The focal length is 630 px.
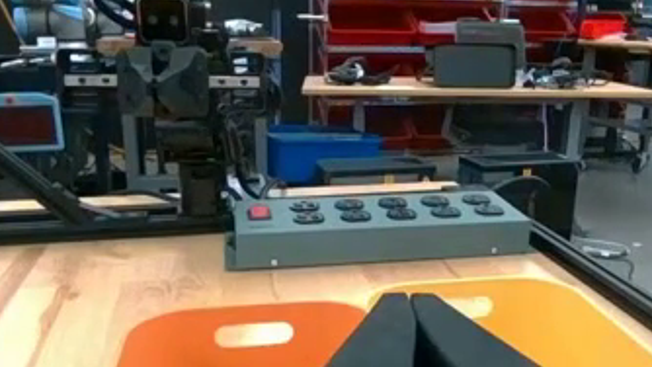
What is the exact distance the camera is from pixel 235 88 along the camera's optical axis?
59.8 cm

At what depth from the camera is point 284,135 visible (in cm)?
267.1

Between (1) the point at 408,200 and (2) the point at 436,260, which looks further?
(1) the point at 408,200

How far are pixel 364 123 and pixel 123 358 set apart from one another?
3.025 m

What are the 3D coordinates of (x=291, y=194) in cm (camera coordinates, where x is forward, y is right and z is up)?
(89.2, -4.7, -1.6)

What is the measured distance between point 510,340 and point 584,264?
23.0cm

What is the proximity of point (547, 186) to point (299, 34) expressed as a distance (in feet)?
6.053

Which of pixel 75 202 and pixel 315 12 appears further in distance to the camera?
pixel 315 12

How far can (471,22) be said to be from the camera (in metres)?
3.142

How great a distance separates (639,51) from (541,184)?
1.571m

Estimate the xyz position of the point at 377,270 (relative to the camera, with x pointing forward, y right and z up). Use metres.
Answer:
(0.634, 0.053, -0.088)

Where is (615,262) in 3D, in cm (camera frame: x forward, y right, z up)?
(273.6, 128.7, -35.1)

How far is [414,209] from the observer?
69.9cm

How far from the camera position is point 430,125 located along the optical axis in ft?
11.892

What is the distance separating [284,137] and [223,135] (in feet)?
6.299

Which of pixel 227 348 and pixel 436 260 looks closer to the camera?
pixel 227 348

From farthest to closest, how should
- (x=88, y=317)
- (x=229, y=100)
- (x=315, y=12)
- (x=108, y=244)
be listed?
1. (x=315, y=12)
2. (x=108, y=244)
3. (x=229, y=100)
4. (x=88, y=317)

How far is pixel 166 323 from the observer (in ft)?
1.216

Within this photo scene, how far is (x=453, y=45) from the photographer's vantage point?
118.65 inches

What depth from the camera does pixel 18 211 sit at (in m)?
0.755

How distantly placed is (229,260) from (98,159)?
2.330 m

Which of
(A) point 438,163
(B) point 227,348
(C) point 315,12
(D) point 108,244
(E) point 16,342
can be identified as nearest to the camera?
(B) point 227,348

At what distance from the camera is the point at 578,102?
10.164ft
